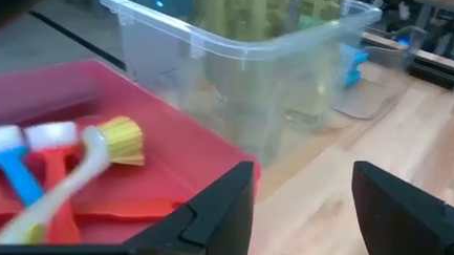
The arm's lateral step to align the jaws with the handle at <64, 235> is 6.1in to the left.
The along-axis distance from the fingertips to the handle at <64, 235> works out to 3.7in.
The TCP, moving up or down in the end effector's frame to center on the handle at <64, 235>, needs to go 3.9in down.
